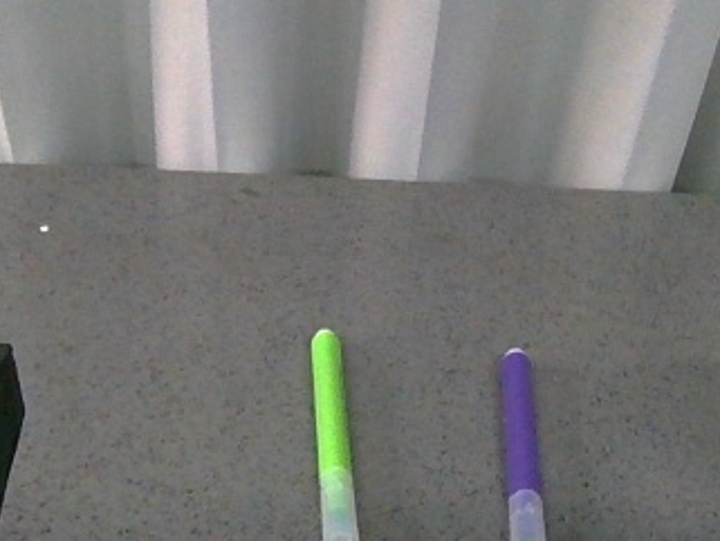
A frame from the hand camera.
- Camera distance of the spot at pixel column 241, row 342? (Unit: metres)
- Estimated at 0.511 metres.
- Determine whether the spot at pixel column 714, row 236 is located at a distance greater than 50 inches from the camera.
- nope
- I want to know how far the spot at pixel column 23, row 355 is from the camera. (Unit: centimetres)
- Roughly 48.5 centimetres.
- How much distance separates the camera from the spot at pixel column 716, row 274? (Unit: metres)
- 0.608 metres, roughly.
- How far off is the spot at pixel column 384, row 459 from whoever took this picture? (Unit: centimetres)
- 45.0 centimetres or so.
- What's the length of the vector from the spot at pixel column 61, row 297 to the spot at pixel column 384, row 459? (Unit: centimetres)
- I'd say 22.0 centimetres.
